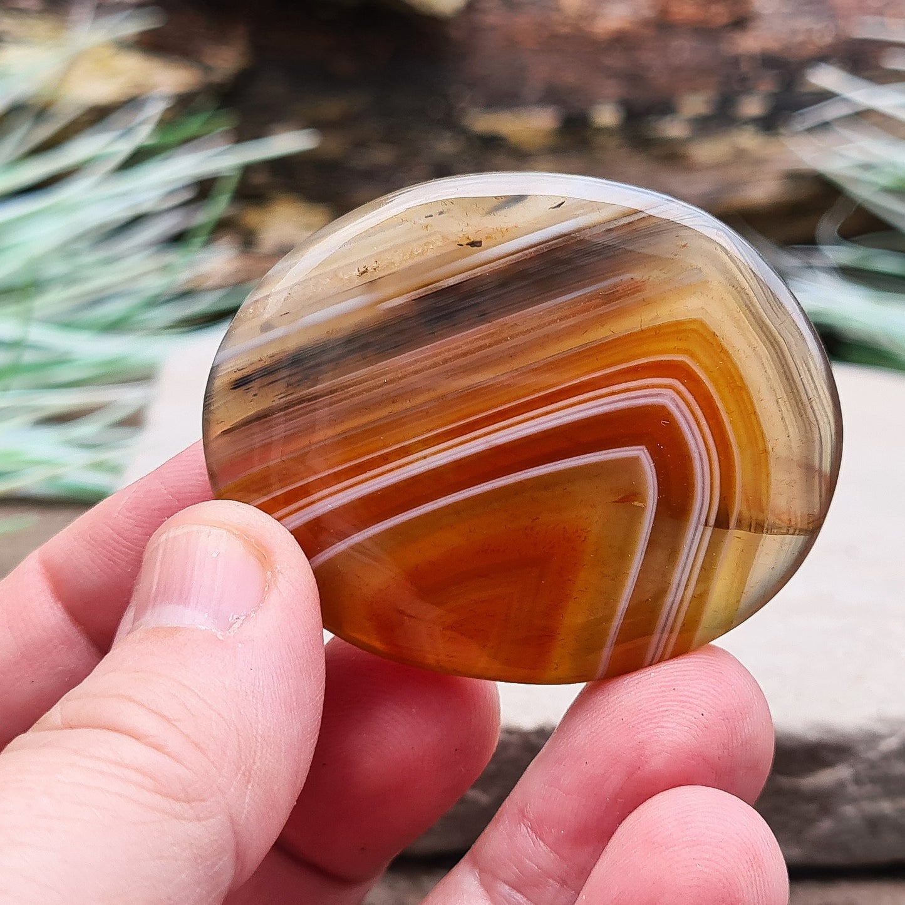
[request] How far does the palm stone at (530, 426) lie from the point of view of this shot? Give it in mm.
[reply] 137 millimetres
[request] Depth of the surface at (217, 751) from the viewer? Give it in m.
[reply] 0.124 metres
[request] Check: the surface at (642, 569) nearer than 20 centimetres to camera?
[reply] yes
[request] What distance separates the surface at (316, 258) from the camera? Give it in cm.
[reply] 14.4 centimetres
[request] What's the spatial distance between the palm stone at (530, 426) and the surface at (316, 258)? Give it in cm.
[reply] 2.9 centimetres
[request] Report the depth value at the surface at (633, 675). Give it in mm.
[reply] 151 millimetres
